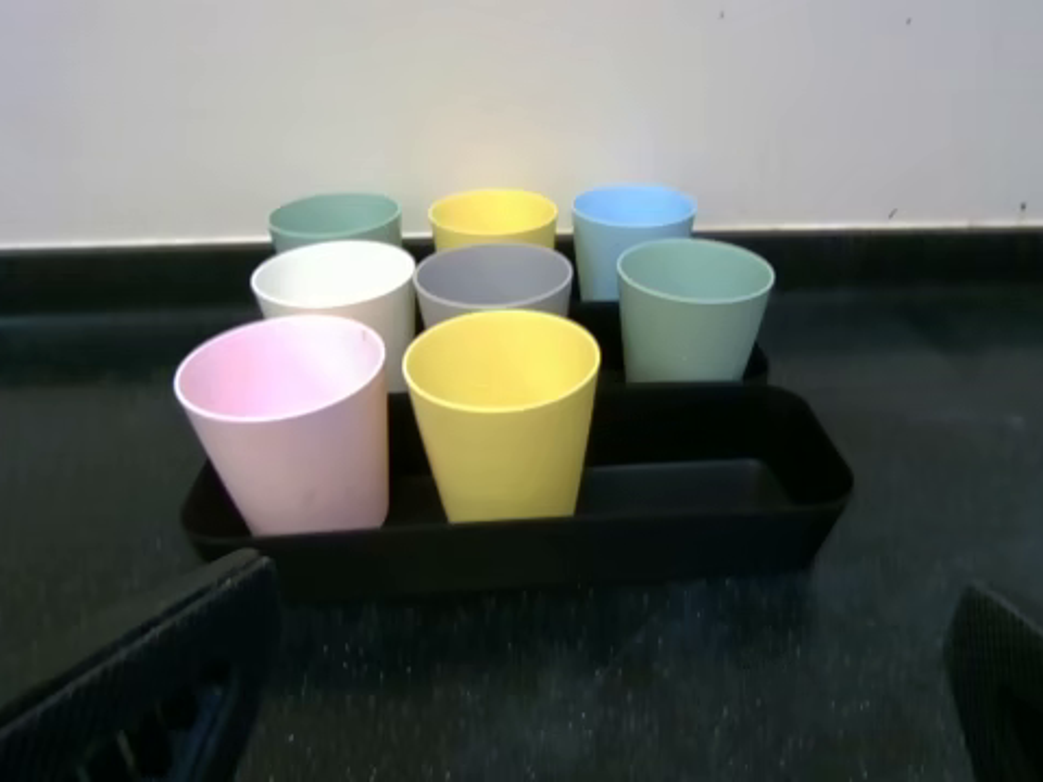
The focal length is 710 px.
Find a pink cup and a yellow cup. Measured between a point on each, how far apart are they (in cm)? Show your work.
Pink cup: at (281, 381), depth ≈ 29.0 cm
Yellow cup: at (503, 361), depth ≈ 29.5 cm
Offset across the image ≈ 9.2 cm
Depth offset = 29.5 - 29.0 = 0.5 cm
Distance = sqrt(offset across the image^2 + depth offset^2) = sqrt(9.2^2 + 0.5^2) = 9.2 cm
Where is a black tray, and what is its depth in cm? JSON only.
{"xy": [715, 474], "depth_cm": 34.7}
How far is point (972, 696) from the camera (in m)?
0.084
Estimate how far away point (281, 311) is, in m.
0.314
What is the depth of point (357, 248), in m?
0.356
